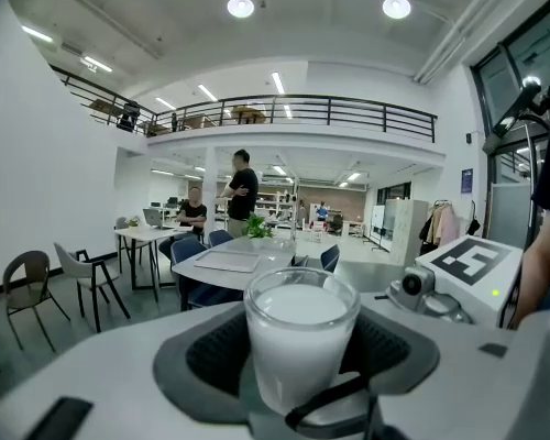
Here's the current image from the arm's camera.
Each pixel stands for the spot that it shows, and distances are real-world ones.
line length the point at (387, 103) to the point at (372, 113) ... 0.49 metres
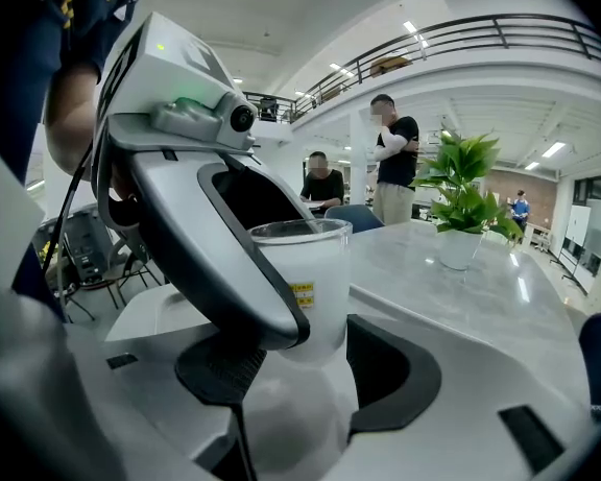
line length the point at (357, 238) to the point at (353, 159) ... 2.83 metres
